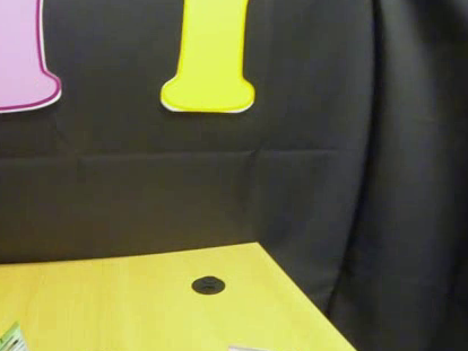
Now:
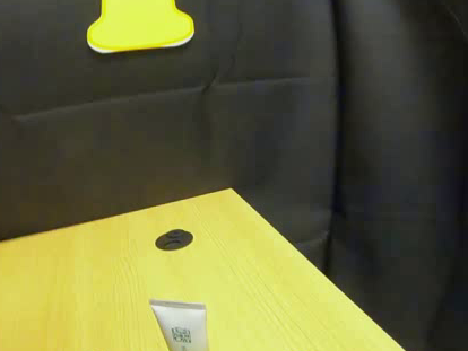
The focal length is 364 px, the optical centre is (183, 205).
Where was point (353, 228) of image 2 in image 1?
[357, 287]
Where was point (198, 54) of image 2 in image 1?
[252, 121]
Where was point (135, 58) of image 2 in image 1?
[198, 118]
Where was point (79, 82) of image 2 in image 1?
[145, 133]
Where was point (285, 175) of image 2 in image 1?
[305, 234]
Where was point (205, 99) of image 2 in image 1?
[251, 162]
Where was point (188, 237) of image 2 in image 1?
[220, 284]
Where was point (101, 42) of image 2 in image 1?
[172, 100]
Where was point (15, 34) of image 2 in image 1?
[94, 76]
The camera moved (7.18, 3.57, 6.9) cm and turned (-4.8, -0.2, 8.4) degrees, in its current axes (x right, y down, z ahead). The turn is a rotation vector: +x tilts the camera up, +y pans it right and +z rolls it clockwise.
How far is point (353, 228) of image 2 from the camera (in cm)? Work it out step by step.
In image 1: (357, 287)
Lens distortion: too large to triangulate
Depth by eye ~ 70.7 cm
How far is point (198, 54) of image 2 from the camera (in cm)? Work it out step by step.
In image 1: (252, 121)
Lens distortion: too large to triangulate
Depth by eye ~ 52.6 cm
